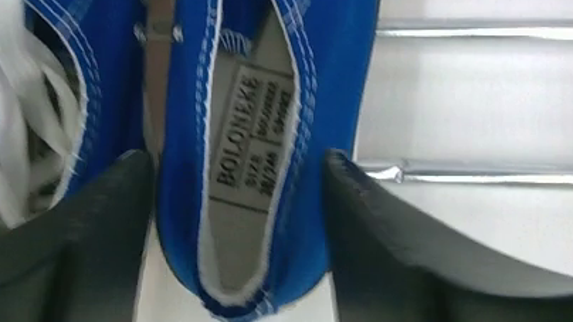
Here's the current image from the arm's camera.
Input: My fingers vs the blue sneaker at <274, 13>: how far apart, left to right?
Output: 11 mm to the right.
Input: Along the approach vector, what's the offset from the TCP to the blue sneaker at <274, 13>?
Output: 38 mm.
